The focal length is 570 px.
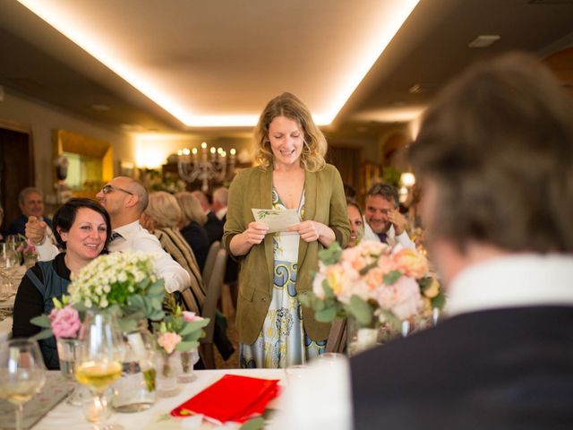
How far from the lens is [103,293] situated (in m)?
1.45

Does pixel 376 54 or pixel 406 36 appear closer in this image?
pixel 406 36

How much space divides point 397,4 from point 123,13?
219 centimetres

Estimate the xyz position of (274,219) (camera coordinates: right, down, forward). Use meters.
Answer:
(-0.05, 0.02, 2.28)

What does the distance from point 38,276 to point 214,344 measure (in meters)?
1.98

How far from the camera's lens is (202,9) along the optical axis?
14.5ft

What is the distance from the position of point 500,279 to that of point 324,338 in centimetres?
173

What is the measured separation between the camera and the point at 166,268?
2.60 m

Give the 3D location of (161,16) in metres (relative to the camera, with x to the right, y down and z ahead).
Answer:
(-1.00, -1.59, 4.61)

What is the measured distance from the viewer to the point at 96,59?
18.2 ft

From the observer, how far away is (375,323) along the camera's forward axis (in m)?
1.38

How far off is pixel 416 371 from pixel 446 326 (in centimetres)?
7

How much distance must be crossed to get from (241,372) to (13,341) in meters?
0.74

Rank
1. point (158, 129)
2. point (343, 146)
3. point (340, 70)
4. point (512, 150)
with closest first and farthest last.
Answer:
point (512, 150) → point (340, 70) → point (158, 129) → point (343, 146)

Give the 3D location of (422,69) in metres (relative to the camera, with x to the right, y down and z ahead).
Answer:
(1.46, -1.56, 6.15)

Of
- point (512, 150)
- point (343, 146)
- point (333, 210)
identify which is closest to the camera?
point (512, 150)

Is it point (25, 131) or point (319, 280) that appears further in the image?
point (25, 131)

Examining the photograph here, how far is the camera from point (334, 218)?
255cm

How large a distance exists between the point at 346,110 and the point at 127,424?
7751 millimetres

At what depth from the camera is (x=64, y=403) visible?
5.13ft

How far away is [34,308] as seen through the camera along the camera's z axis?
2.19 metres

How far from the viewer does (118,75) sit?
6227 mm

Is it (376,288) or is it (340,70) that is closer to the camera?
(376,288)
